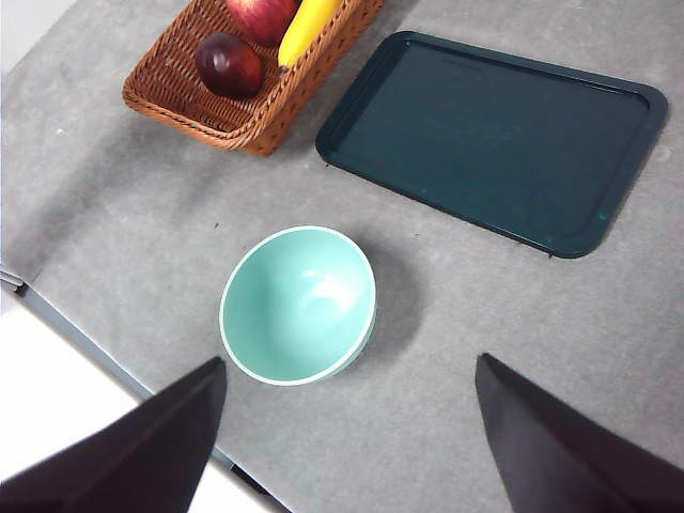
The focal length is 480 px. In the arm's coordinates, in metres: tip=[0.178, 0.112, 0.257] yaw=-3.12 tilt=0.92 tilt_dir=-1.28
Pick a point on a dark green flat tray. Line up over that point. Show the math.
Dark green flat tray: at (497, 133)
Where the gripper would land: (466, 464)
Gap right in the picture: about 0.056 m
Gap up in the picture: about 0.259 m
Picture right, in the arm's axes = (cos(yaw), sin(yaw)) = (cos(-3.12), sin(-3.12)) = (-1.000, -0.022)
Picture up, in the arm's axes = (-sin(yaw), cos(yaw)) = (0.022, -1.000)
Move = gap right * picture right + gap up * picture up = 0.056 * (-1.000, -0.022) + 0.259 * (0.022, -1.000) = (-0.050, -0.260) m
Target = tip + move = (0.178, 0.112) + (-0.050, -0.260) = (0.128, -0.148) m
Length of the move = sqrt((-0.050)^2 + (-0.260)^2) = 0.265 m
Lined up to begin with (within 0.02 m)? 0.265 >= 0.02, so no
